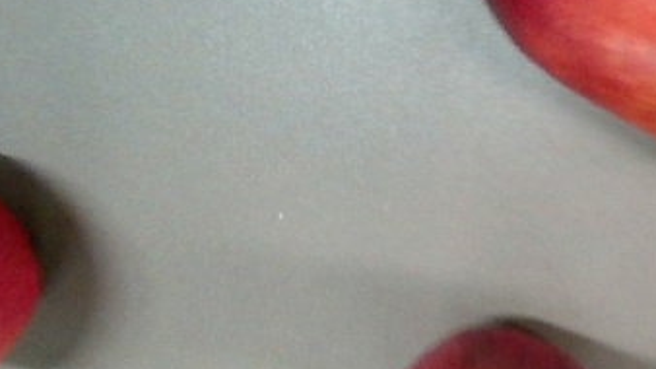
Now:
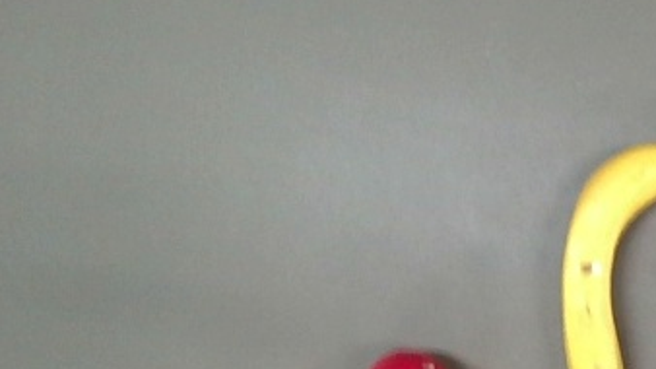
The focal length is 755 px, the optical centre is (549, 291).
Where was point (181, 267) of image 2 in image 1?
out of view
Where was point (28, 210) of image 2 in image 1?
out of view
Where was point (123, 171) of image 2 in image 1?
out of view
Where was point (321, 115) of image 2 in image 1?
out of view
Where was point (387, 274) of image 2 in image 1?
out of view
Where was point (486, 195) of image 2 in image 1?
out of view
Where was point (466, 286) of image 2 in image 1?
[6, 2]
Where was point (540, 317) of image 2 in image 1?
[168, 69]
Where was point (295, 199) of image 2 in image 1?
out of view
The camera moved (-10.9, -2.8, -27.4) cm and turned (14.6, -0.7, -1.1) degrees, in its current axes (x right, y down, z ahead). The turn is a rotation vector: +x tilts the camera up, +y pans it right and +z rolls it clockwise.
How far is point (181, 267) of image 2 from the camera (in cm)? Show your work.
Match in image 1: out of view, so can't triangulate
Depth by eye ~ 56.4 cm
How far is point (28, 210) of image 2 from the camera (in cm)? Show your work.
Match in image 1: out of view, so can't triangulate
Depth by eye ~ 58.5 cm
